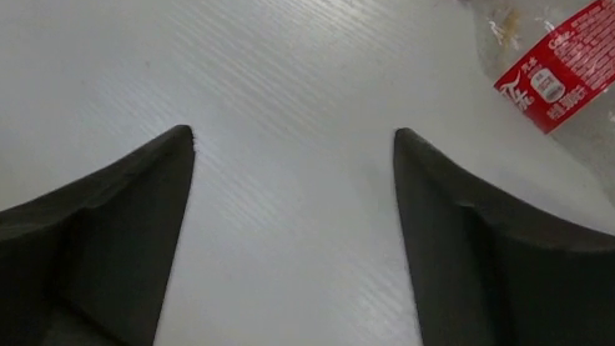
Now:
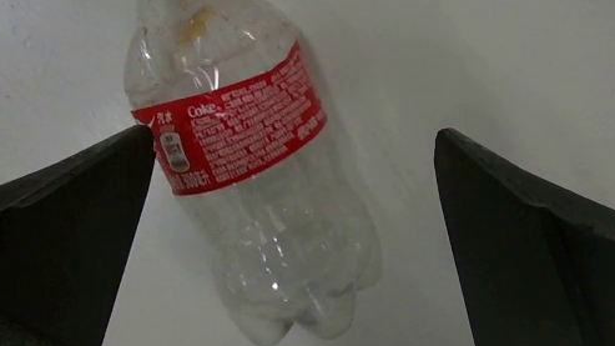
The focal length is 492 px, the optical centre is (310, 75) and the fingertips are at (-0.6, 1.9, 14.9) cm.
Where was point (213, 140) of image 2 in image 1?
[578, 58]
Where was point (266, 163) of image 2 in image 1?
out of view
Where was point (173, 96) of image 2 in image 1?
[531, 44]
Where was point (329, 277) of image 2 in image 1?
out of view
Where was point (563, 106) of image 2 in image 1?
out of view
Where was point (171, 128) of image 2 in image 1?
[538, 67]
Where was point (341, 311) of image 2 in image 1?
out of view
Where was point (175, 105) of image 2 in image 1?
[536, 49]
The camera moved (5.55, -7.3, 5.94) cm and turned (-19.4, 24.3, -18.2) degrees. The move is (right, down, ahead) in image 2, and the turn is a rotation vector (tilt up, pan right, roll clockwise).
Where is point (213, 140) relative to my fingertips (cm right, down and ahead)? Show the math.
In image 1: (578, 58)
Lens distortion: small
Without the rotation = (578, 58) rotated by (19.4, -24.3, 18.2) degrees = (372, -55)
Disparity in y = -55 - 140 = -195 px
Pixels from centre = -55 - 75 = -130 px
Depth = (focal length * move down - pixels from centre * move ahead) / disparity = (492 * (-7.3) - (-130) * 5.94) / (-195) = (-3591.6 - (-772.2)) / (-195) = -2819.4 / (-195) = 14.5 cm
Right of the camera = (x - centre x) * depth / focal length = (213 - 310) * 14.5 / 492 = -2.9 cm
Down from the camera = (y - centre y) * depth / focal length = (140 - 75) * 14.5 / 492 = 1.9 cm
From the fingertips = (right, down, depth) - fingertips = (-2.9, 1.9, 14.5) - (-0.6, 1.9, 14.9) = (-2.3, 0.0, -0.4) cm
Is that point where the fingertips would close? maybe
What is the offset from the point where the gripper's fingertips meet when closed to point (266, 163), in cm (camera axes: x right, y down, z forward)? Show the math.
In image 1: out of view, so can't triangulate
Estimated depth: about 14.8 cm
Right of the camera = (x - centre x) * depth / focal length = (266 - 310) * 14.8 / 492 = -1.3 cm
Down from the camera = (y - centre y) * depth / focal length = (163 - 75) * 14.8 / 492 = 2.6 cm
From the fingertips = (right, down, depth) - fingertips = (-1.3, 2.6, 14.8) - (-0.6, 1.9, 14.9) = (-0.7, 0.7, -0.1) cm
Is that point where the fingertips would close? yes
